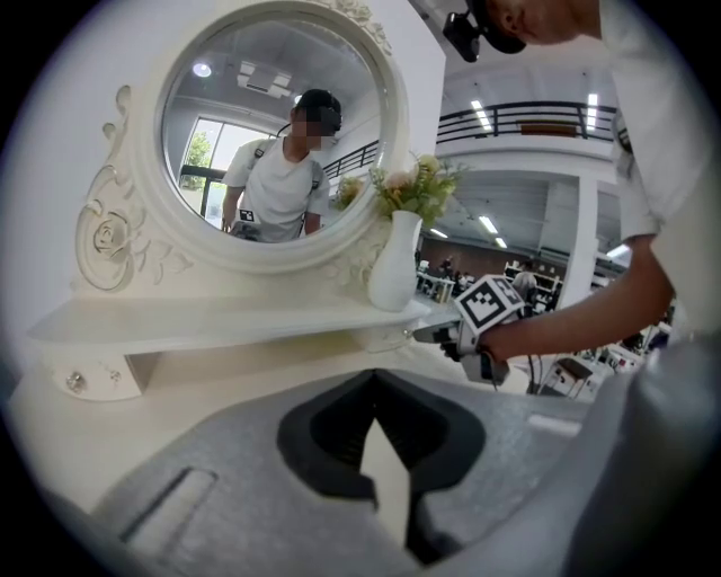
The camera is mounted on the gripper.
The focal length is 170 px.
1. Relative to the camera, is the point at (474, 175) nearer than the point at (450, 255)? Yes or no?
Yes.
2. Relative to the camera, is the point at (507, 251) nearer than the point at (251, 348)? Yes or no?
No.
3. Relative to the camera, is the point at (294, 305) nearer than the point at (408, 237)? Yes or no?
Yes.
